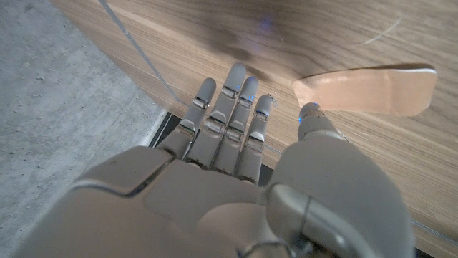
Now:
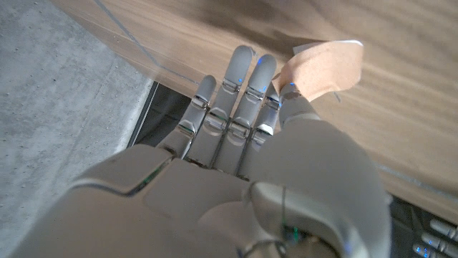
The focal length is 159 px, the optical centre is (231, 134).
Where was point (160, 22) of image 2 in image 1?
[191, 69]
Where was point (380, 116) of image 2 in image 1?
[389, 161]
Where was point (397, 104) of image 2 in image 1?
[405, 152]
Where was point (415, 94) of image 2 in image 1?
[421, 145]
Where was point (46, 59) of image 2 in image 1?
[80, 89]
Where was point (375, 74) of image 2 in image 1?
[382, 125]
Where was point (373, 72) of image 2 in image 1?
[380, 124]
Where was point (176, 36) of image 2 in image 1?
[202, 79]
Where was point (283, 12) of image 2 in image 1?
[302, 73]
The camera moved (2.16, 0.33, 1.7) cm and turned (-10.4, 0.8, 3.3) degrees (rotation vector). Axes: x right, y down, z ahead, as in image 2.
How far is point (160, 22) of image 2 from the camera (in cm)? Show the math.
Same point in image 1: (191, 69)
Lens distortion: small, but non-square pixels can throw off triangulation
Depth by eye: about 22.0 cm
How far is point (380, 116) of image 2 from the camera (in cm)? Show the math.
Same point in image 1: (389, 161)
Lens distortion: small
With the camera's turn undone = (389, 161) rotated by (10.4, -0.8, -3.3) degrees = (384, 123)
Disparity in y = 123 - 116 = 7 px, too small to triangulate
Depth by eye: about 18.8 cm
